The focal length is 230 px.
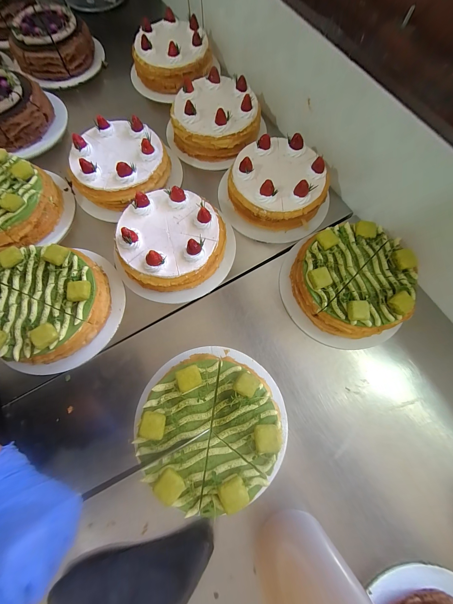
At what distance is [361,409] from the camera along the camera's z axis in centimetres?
34.9

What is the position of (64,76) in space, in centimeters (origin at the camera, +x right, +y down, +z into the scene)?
(-37.7, -52.6, 54.5)

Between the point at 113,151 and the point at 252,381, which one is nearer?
the point at 252,381

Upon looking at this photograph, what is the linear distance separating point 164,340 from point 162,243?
15.5 centimetres

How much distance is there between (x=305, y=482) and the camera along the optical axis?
321 mm

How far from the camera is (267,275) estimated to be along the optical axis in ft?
1.339

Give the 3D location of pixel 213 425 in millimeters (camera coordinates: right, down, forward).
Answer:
(-16, 151, 287)

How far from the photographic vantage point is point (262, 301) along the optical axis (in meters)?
0.400

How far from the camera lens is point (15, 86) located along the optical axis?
0.452m

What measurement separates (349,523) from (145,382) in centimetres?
33.4

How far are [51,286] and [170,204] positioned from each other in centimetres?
21.8

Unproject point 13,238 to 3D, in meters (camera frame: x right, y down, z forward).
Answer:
(-0.354, -0.105, 0.387)

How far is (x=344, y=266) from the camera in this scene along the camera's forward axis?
1.162 feet

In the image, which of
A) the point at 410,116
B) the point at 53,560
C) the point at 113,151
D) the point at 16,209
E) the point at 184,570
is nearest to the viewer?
the point at 53,560

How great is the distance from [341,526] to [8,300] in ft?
1.789

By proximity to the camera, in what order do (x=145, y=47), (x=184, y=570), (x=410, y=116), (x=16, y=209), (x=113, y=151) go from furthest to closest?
(x=145, y=47), (x=113, y=151), (x=16, y=209), (x=410, y=116), (x=184, y=570)

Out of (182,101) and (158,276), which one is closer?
(158,276)

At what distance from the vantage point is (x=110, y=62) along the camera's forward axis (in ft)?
2.266

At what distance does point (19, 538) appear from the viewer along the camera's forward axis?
174 millimetres

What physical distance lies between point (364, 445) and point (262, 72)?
0.848 metres

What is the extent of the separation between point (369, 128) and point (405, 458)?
0.518 meters

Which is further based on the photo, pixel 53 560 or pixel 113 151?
pixel 113 151

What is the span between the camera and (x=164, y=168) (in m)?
0.430
